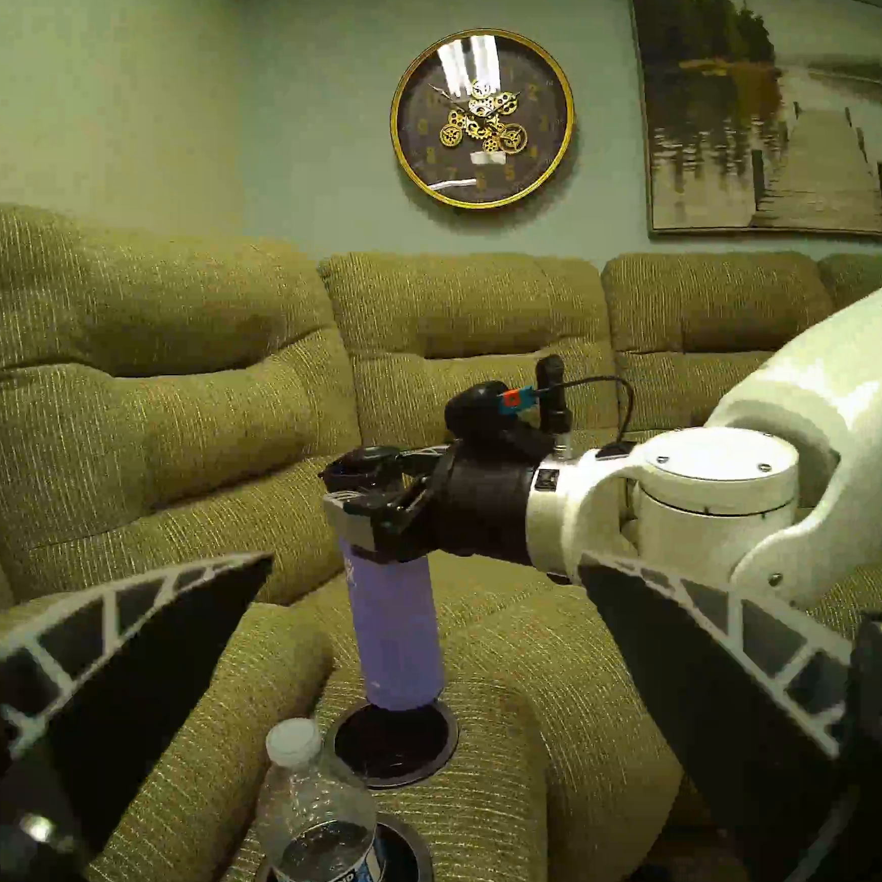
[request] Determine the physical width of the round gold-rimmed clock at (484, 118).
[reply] 60.2cm
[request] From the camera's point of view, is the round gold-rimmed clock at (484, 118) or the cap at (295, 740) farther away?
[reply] The round gold-rimmed clock
